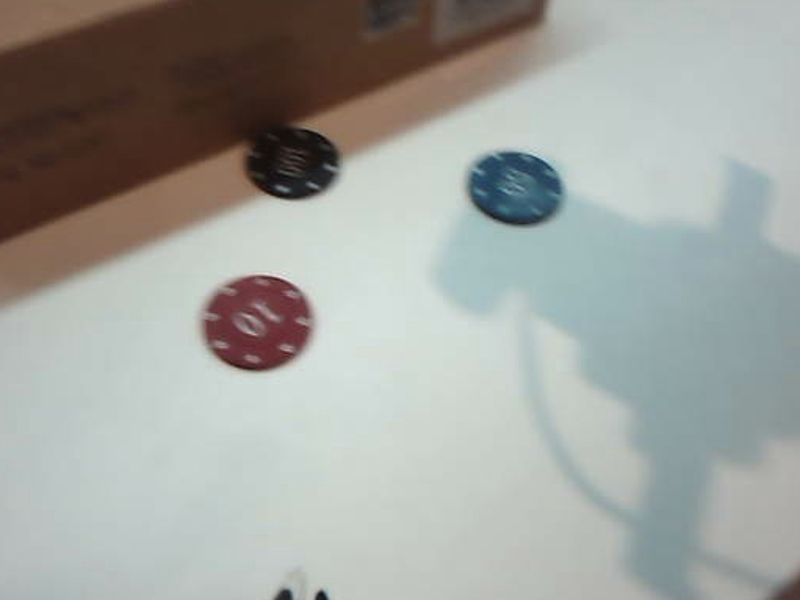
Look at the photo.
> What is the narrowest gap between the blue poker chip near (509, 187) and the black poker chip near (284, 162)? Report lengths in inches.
2.1 inches
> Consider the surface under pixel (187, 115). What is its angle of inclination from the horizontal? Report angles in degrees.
87 deg
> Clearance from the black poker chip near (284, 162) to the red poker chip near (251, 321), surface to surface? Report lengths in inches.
1.7 inches
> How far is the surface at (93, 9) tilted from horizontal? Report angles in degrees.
3 deg
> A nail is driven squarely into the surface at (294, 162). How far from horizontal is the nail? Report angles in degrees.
89 deg
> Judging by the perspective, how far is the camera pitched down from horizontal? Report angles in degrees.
53 deg
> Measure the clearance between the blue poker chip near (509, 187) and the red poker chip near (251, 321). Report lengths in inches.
3.2 inches
